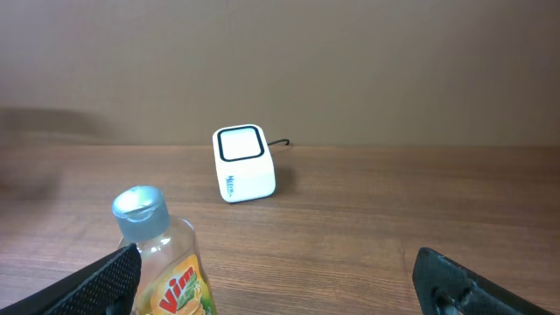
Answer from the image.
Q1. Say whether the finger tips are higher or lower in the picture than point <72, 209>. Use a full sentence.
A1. In the picture, the finger tips appear lower than point <72, 209>.

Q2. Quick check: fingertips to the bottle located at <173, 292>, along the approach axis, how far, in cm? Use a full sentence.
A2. Ignoring sideways offset, the bottle located at <173, 292> is ahead of the fingertips along the gripper's pointing direction by 6.3 cm.

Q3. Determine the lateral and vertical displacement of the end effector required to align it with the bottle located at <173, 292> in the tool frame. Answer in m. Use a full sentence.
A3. Move the gripper 0.070 m to the left and 0.091 m down.

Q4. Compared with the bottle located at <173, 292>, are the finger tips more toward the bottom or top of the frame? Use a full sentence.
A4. The finger tips are nearer the top of the frame than the bottle located at <173, 292>.

